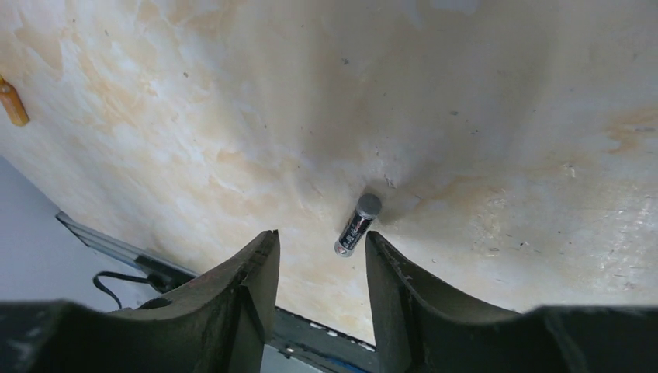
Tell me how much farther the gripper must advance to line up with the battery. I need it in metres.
0.005 m
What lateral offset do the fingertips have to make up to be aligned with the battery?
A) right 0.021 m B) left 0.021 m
A) right 0.021 m
